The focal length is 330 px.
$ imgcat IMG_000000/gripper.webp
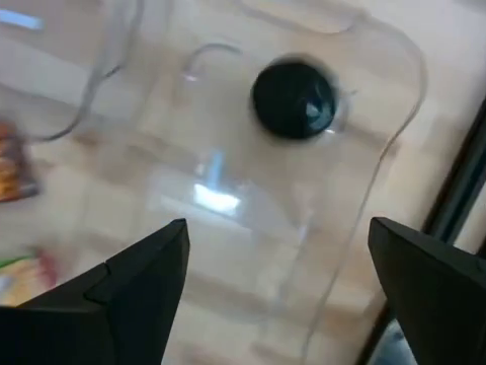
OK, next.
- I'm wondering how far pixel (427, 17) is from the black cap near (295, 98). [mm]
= 180
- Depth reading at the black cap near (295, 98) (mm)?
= 167
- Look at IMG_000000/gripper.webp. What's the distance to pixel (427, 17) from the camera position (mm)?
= 259
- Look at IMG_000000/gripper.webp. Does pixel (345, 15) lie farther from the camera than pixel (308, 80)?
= Yes.
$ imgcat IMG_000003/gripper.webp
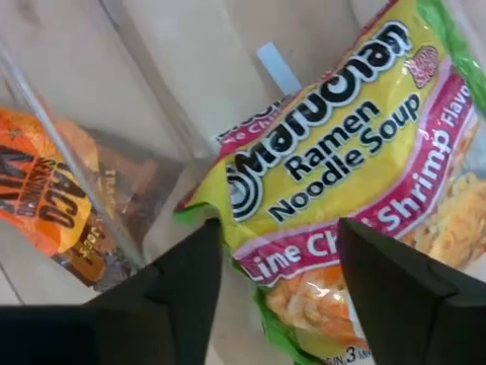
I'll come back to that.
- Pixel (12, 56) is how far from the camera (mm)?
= 174
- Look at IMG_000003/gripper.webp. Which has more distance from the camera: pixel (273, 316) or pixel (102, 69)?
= pixel (102, 69)
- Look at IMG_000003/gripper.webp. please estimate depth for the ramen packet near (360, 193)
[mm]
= 115
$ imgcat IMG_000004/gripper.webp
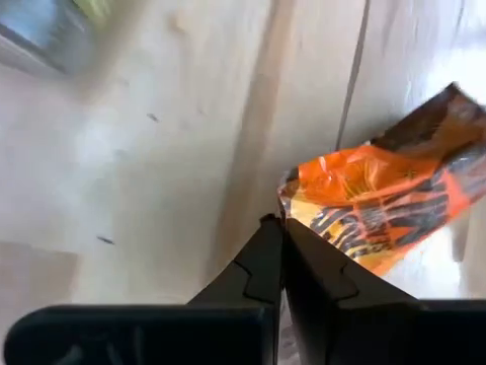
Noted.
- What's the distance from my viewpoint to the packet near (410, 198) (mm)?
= 112
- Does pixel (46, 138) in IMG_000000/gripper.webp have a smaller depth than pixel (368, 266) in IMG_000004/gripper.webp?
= No.
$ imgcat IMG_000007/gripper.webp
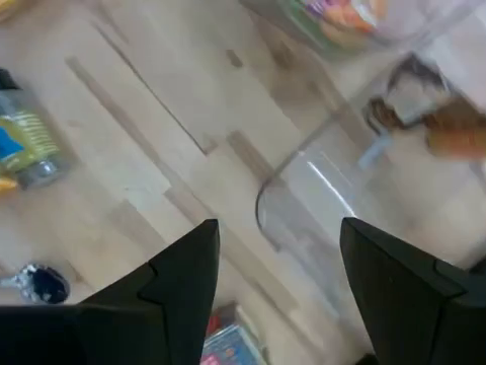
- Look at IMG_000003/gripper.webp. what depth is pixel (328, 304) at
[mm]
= 124
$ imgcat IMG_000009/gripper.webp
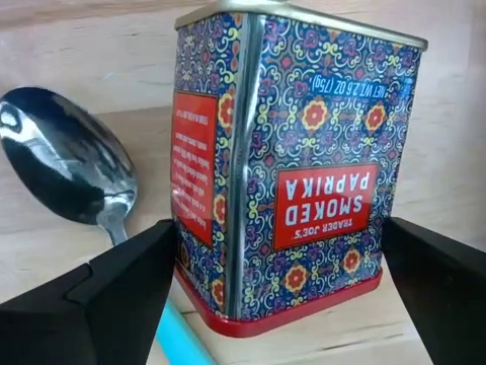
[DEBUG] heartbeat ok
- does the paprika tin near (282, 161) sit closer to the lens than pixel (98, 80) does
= Yes.
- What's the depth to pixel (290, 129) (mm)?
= 77
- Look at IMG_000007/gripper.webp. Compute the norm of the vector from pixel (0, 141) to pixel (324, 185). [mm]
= 294
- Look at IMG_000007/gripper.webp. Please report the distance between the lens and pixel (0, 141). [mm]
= 281
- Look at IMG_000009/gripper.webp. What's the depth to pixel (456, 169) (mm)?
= 138
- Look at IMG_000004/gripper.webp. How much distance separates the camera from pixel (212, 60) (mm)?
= 126
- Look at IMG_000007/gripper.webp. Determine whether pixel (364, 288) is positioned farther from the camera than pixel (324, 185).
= No.
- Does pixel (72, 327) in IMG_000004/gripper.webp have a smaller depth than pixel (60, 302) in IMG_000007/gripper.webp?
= Yes.
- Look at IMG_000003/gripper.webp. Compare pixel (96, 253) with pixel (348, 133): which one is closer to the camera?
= pixel (348, 133)
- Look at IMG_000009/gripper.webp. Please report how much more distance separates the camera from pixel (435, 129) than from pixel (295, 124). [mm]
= 55
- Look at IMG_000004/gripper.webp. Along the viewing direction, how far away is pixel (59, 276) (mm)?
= 111
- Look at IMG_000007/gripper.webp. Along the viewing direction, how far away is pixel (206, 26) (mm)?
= 318
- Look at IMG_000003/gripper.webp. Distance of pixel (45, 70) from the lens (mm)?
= 173
